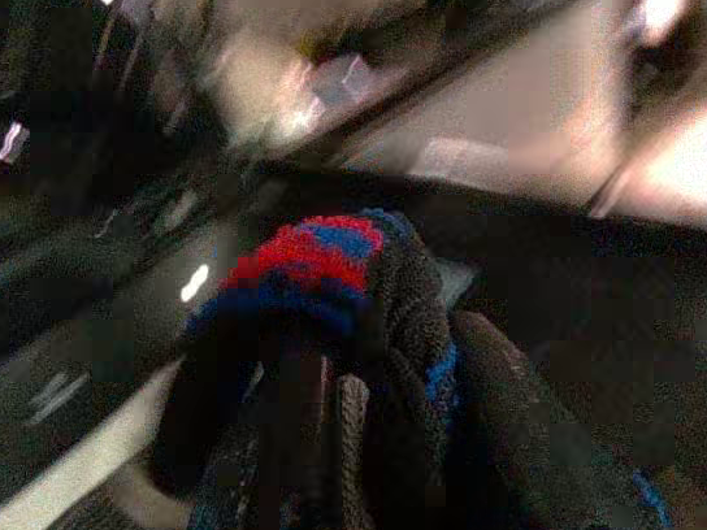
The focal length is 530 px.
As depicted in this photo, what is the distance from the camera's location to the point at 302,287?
77 mm

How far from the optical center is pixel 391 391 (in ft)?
0.228

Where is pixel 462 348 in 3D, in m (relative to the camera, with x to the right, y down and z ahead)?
(0.016, 0.012, 0.077)

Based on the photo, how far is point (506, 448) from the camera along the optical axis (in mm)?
62

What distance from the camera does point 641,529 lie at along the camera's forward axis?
2.21 inches

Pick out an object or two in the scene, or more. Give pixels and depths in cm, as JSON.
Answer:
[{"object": "dark knit sock", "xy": [317, 292], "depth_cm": 7.6}]

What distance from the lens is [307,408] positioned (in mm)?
64

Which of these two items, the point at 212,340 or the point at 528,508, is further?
the point at 212,340

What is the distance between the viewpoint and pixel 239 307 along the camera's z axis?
3.17 inches

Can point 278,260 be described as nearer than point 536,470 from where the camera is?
No

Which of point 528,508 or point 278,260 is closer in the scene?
point 528,508

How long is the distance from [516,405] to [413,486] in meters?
0.016

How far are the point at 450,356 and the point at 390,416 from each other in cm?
1.4

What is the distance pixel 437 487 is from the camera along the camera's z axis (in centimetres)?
6.5

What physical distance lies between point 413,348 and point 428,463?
17mm

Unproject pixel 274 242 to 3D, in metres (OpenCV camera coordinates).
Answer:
(-0.013, -0.004, 0.088)

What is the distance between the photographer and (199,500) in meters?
0.065
